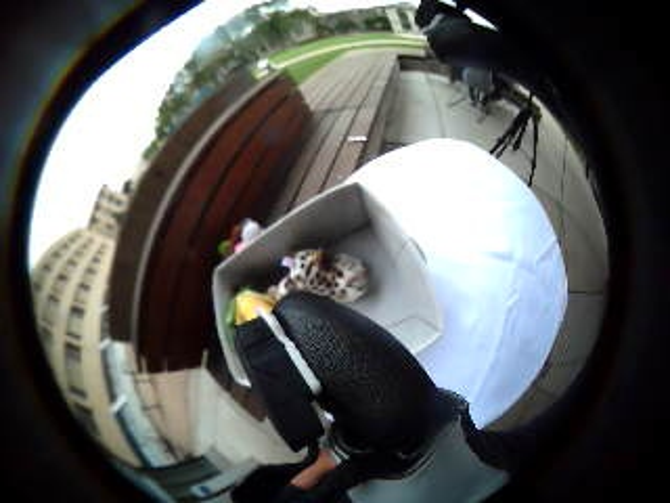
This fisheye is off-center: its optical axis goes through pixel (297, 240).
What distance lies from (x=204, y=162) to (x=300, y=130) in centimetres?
86.5

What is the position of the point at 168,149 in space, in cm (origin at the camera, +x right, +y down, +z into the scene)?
(-74.7, -52.7, 69.4)

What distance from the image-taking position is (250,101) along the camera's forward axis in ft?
2.669

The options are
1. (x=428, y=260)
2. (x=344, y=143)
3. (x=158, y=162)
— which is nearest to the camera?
(x=428, y=260)

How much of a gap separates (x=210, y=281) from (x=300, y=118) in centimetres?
142.0

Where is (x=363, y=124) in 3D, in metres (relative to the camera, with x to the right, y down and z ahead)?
(0.493, -0.875, 1.003)

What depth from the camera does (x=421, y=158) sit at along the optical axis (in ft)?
1.121

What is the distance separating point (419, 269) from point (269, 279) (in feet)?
1.041

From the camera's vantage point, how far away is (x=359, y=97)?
1.189 metres

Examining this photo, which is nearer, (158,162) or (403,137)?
(158,162)

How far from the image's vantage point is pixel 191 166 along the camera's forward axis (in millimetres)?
687

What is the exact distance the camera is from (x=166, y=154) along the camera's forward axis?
0.692 metres

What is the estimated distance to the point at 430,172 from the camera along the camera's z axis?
31.7cm

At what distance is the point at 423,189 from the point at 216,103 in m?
1.251

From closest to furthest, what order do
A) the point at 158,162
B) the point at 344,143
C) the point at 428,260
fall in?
the point at 428,260 → the point at 158,162 → the point at 344,143

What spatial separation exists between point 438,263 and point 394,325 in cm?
14.6

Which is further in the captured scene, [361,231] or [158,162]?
[158,162]

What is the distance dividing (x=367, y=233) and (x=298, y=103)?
4.591 feet

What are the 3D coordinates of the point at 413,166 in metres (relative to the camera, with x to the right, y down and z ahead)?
(0.302, -0.194, 0.343)

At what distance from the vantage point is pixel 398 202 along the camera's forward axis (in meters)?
0.329

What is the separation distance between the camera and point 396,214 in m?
0.321

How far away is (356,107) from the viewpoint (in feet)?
3.678

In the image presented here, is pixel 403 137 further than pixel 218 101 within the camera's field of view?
Yes
